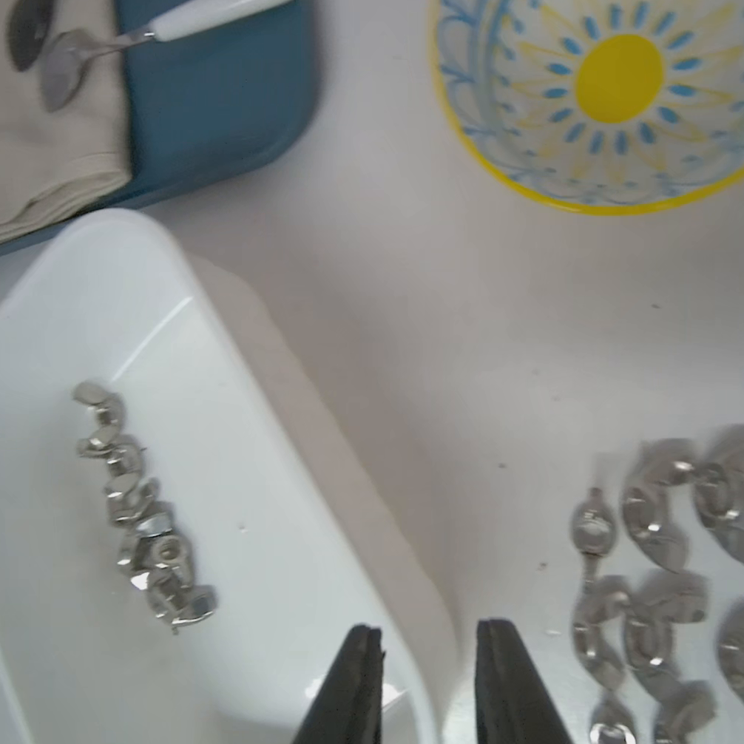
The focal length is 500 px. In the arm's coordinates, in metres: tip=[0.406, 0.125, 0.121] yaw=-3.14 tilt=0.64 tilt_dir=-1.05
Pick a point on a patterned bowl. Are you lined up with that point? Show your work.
Patterned bowl: at (653, 30)
Going straight down, the gripper lands at: (484, 510)
Offset right in the picture ≈ 0.062 m
Offset up in the picture ≈ 0.164 m
Picture right, in the arm's axes = (cos(yaw), sin(yaw)) = (cos(-3.14), sin(-3.14)) = (-1.000, -0.002)
Picture up, in the arm's axes = (-sin(yaw), cos(yaw)) = (0.002, -1.000)
Move = offset right * picture right + offset up * picture up = 0.062 * (-1.000, -0.002) + 0.164 * (0.002, -1.000) = (-0.062, -0.164) m
New position = tip + move = (0.406, 0.125) + (-0.062, -0.164) = (0.344, -0.039) m
Distance to move = sqrt((-0.062)^2 + (-0.164)^2) = 0.175 m
Lined up (within 0.02 m)? 0.175 >= 0.02, so no
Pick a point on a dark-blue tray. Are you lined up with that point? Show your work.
Dark-blue tray: at (224, 86)
Going straight down, the gripper lands at: (484, 510)
Offset right in the picture ≈ -0.128 m
Offset up in the picture ≈ 0.187 m
Picture right, in the arm's axes = (cos(yaw), sin(yaw)) = (cos(-3.14), sin(-3.14)) = (-1.000, -0.002)
Picture up, in the arm's axes = (-sin(yaw), cos(yaw)) = (0.002, -1.000)
Move = offset right * picture right + offset up * picture up = -0.128 * (-1.000, -0.002) + 0.187 * (0.002, -1.000) = (0.128, -0.187) m
New position = tip + move = (0.406, 0.125) + (0.128, -0.187) = (0.534, -0.062) m
Distance to move = sqrt(0.128^2 + (-0.187)^2) = 0.227 m
Lined up (within 0.02 m)? 0.227 >= 0.02, so no
